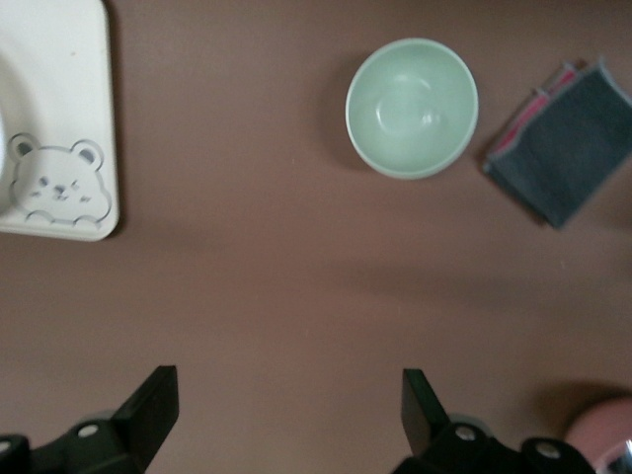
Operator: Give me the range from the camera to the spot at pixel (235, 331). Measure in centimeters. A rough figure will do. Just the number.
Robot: 48
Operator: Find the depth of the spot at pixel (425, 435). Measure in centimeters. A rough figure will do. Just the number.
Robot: 12
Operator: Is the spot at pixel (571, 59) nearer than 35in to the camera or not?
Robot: Yes
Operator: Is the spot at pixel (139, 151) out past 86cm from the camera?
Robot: No
